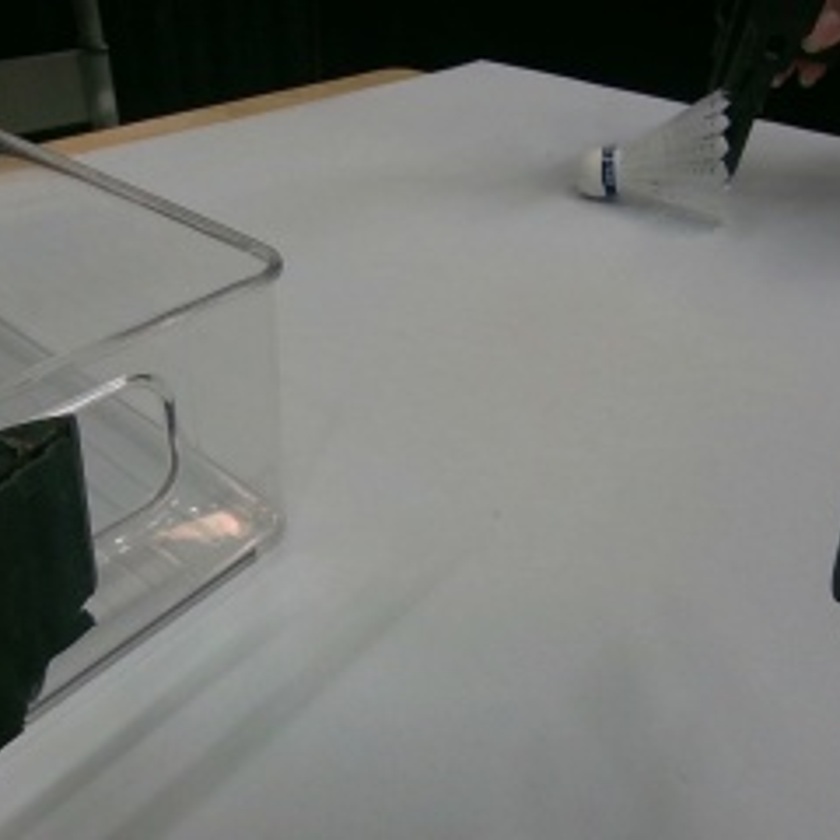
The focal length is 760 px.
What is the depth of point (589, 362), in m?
0.282
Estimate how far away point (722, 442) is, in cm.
24.7
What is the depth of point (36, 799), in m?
0.145
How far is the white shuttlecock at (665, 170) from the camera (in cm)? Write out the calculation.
True span: about 3.9 cm
Edge pixels: (649, 135), (680, 202)
Span in the image = sqrt((680 - 649)^2 + (202 - 135)^2) = 74 px
Distance from the camera = focal length * true span / span in the image = 760 * 3.9 / 74 = 40.1 cm
